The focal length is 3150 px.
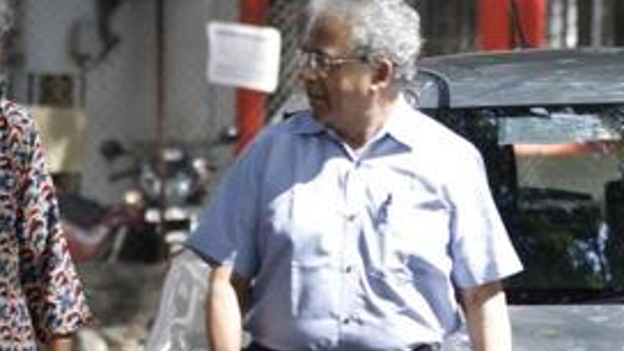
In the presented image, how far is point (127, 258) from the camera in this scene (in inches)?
776

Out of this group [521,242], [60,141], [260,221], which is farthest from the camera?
[60,141]

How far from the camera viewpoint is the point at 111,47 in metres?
21.6

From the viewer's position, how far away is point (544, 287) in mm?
7983

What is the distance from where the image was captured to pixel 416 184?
6.57m

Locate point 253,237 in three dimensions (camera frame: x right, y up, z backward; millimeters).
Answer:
(-123, -131, -6646)

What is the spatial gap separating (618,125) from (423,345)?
2.07 metres

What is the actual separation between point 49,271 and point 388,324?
72cm

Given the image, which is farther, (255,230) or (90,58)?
(90,58)

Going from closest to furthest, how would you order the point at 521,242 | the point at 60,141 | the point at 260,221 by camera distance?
1. the point at 260,221
2. the point at 521,242
3. the point at 60,141

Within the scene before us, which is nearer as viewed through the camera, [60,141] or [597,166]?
[597,166]

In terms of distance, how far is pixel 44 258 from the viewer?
657 cm

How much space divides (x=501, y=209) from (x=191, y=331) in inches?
39.7

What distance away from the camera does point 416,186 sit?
6.57 meters

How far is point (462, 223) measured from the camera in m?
6.60

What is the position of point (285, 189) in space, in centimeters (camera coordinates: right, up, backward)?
(-6, -3, -660)

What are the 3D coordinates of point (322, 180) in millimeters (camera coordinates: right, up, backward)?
(22, -10, -6579)

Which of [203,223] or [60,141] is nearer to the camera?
[203,223]

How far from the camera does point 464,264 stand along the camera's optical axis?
6.59 meters

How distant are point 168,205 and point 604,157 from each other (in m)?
11.6

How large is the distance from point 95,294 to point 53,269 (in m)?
12.0

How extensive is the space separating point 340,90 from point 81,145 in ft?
48.4

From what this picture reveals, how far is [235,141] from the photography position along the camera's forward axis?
67.7ft
